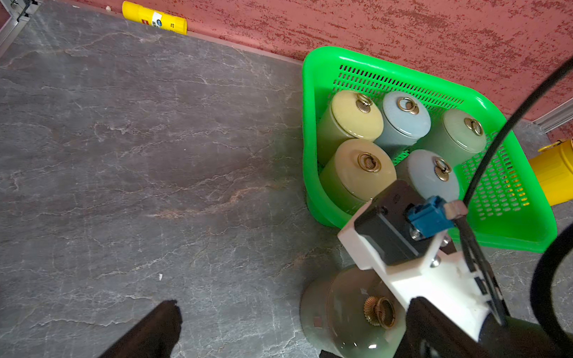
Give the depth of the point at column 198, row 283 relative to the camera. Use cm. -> About 26.4 centimetres.
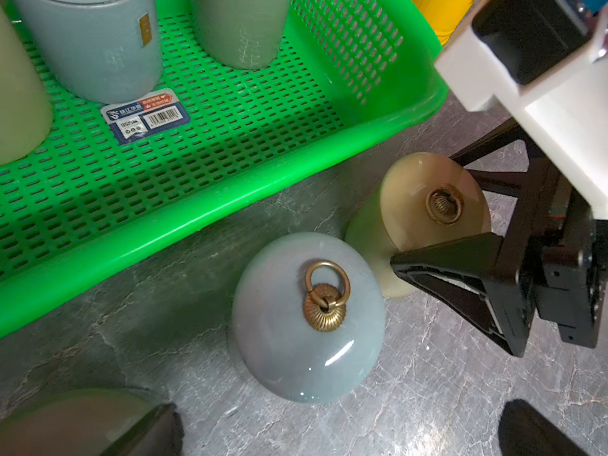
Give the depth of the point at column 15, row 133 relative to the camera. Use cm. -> About 22.9 centimetres.
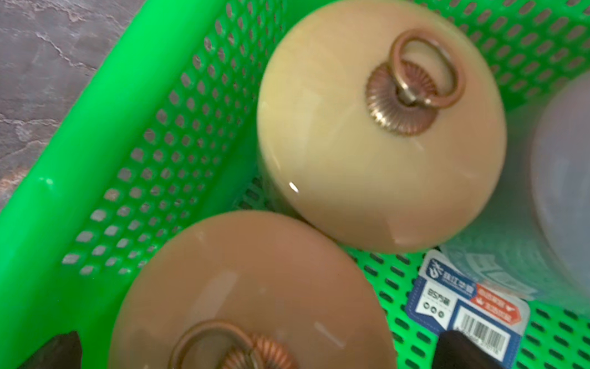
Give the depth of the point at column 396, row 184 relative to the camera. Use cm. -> About 11.3 centimetres.
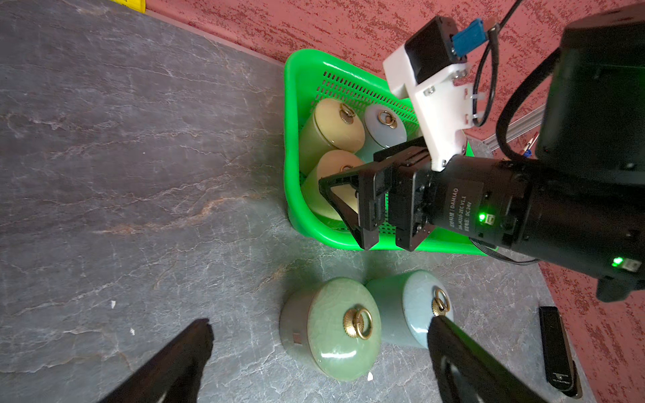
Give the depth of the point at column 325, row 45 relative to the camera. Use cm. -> About 43.4 centimetres.
